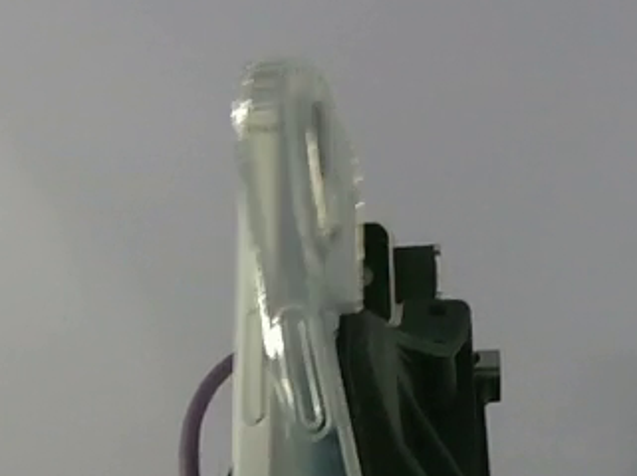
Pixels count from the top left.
point <495, 187> range from camera (mm): 525
point <40, 346> → point <516, 28> length (mm): 380
range to point <590, 336> (mm): 544
